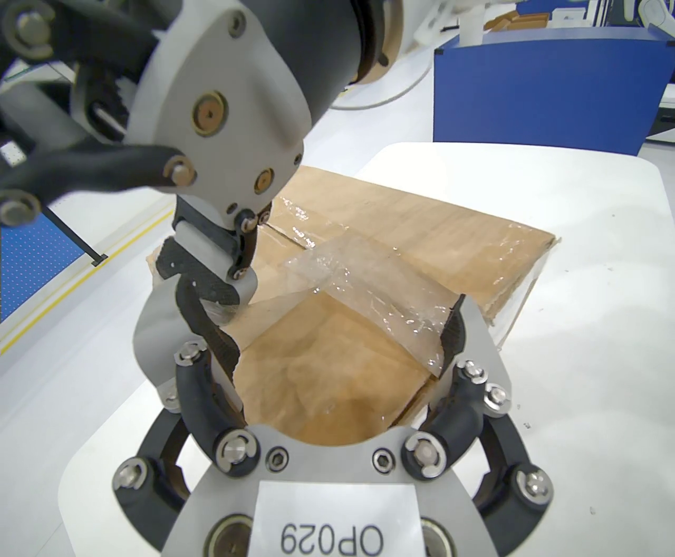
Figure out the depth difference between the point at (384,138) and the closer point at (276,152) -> Depth difference is 2304 mm.
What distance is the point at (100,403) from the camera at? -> Close to 1111 mm.
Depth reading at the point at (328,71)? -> Around 77 mm.
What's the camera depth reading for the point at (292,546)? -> Roughly 47 mm.
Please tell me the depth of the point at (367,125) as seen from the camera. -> The point at (367,125) sits about 2773 mm away.
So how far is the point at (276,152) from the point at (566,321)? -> My estimate is 367 mm.
